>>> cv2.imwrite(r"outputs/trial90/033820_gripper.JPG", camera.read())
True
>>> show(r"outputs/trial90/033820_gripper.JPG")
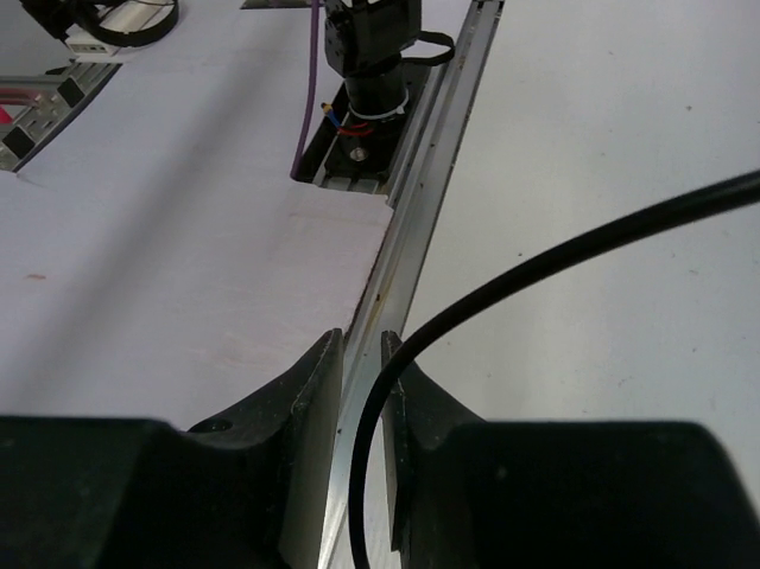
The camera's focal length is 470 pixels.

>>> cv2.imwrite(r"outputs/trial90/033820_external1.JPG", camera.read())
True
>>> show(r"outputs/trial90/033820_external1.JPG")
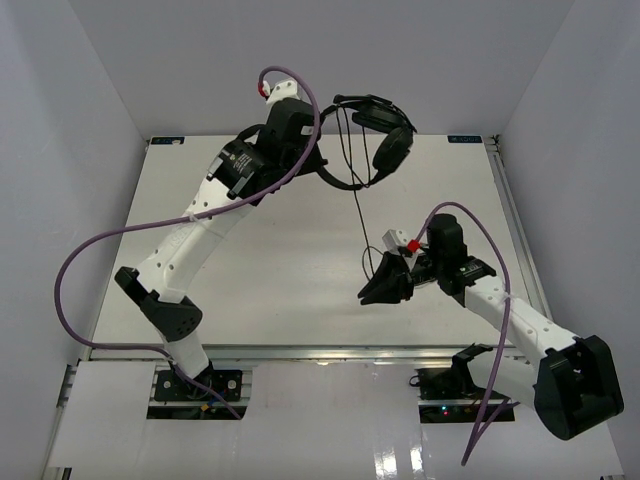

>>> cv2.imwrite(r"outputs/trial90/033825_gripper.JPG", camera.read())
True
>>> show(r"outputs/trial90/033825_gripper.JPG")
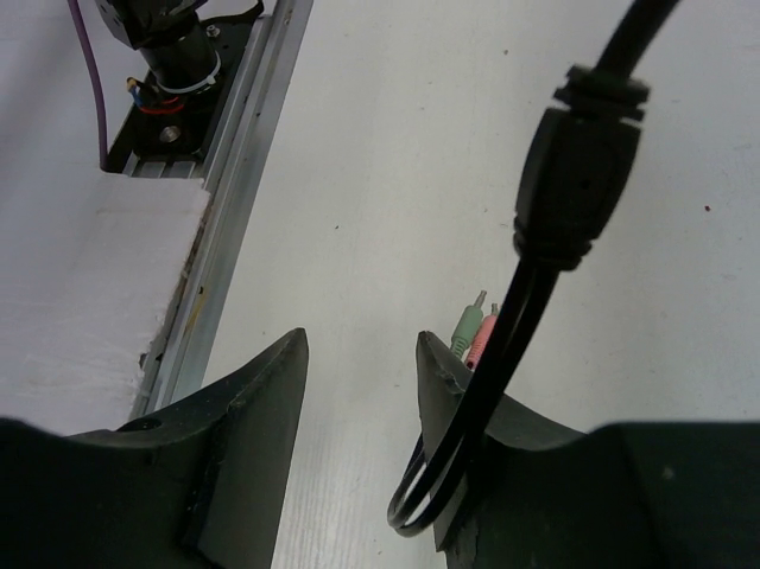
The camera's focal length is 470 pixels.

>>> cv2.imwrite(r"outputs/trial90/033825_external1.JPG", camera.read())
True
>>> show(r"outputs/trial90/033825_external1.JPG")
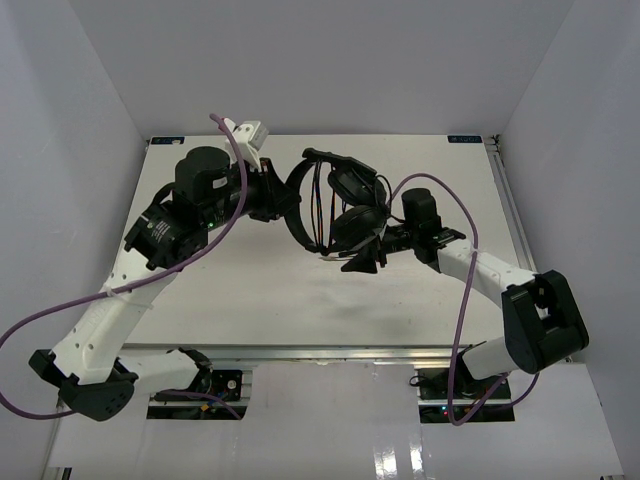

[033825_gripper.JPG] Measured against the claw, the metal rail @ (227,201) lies left.
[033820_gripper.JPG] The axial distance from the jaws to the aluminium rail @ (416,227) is twenty-three centimetres.
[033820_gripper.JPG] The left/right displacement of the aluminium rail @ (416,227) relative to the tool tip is four centimetres to the right.
